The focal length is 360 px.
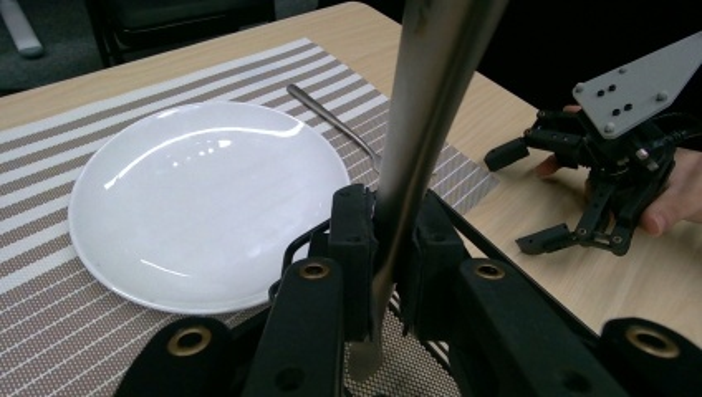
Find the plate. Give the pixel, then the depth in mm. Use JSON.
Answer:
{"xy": [202, 199], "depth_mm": 278}

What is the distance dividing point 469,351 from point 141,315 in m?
0.22

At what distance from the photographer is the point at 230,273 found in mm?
245

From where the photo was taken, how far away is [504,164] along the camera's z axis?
0.35 meters

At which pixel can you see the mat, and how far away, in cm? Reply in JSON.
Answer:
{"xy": [50, 330], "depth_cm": 21.1}

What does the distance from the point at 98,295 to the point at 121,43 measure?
0.81 metres

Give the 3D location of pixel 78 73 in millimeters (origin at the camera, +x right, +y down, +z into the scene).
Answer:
(-961, -441, 1261)

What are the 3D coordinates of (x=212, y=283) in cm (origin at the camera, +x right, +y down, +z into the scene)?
(-9.1, 5.7, 23.8)

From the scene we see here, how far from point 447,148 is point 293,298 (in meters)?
0.33

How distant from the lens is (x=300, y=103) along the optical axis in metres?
0.38

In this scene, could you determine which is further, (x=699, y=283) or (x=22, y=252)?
(x=699, y=283)

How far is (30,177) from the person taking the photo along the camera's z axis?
27.2 cm

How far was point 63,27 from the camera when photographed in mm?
1413

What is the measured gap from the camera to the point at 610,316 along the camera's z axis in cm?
27.7

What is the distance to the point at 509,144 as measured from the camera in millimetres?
340

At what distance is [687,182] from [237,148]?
353 millimetres

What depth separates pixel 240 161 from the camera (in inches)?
12.08

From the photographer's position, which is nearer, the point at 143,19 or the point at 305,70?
the point at 305,70

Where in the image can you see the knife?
[423,124]

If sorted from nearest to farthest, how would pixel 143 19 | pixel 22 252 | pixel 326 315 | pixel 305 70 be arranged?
pixel 326 315, pixel 22 252, pixel 305 70, pixel 143 19
